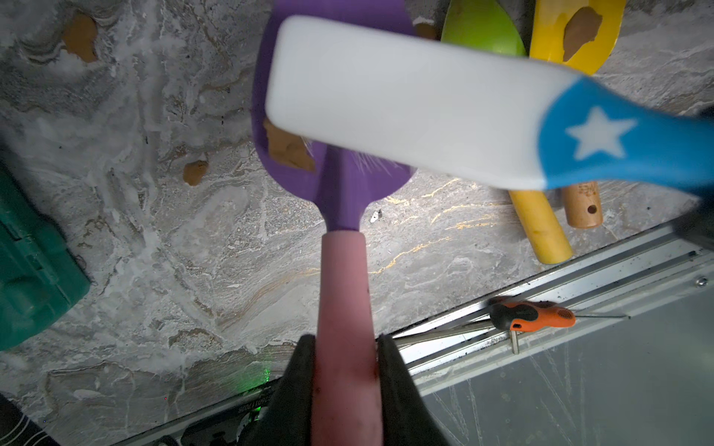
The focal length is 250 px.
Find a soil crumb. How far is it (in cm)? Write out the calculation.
Position in the image: (586, 20)
Edge pixels: (565, 25), (588, 42)
Span in the image = √((588 - 565)² + (42 - 25)²) = 29 px
True span ≈ 2.3 cm
Distance from the camera = focal length · true span / span in the image = 250 · 2.3 / 29 = 19.8 cm
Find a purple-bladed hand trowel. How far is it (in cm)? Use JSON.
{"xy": [350, 180], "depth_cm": 9.7}
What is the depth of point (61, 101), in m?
0.19
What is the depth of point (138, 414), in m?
0.28
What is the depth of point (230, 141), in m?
0.20
